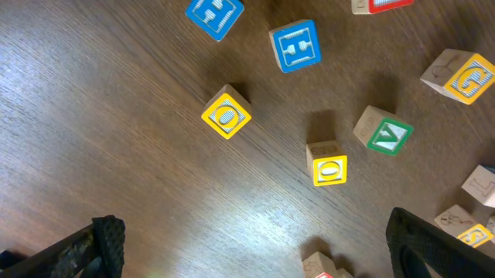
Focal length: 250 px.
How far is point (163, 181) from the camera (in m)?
0.271
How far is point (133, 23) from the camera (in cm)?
20.3
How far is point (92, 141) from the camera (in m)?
0.250
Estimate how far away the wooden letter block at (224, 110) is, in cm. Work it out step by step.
True span ≈ 3.4 cm
Edges: (212, 98), (241, 127)
Span in pixels = √((241 - 212)² + (127 - 98)²) = 41 px
Depth = focal length × true span / span in pixels = 250 × 3.4 / 41 = 20.7 cm
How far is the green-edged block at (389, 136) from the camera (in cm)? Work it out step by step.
True span ≈ 2.9 cm
Edges: (381, 151), (399, 122)
Span in pixels = √((399 - 381)² + (151 - 122)²) = 34 px
Depth = focal length × true span / span in pixels = 250 × 2.9 / 34 = 21.3 cm
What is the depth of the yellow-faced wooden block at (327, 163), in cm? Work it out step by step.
True span ≈ 4.2 cm
Edges: (324, 141), (330, 185)
Span in pixels = √((330 - 324)² + (185 - 141)²) = 44 px
Depth = focal length × true span / span in pixels = 250 × 4.2 / 44 = 23.9 cm
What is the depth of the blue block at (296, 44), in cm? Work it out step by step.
True span ≈ 3.1 cm
Edges: (291, 24), (303, 67)
Span in pixels = √((303 - 291)² + (67 - 24)²) = 45 px
Depth = focal length × true span / span in pixels = 250 × 3.1 / 45 = 17.2 cm
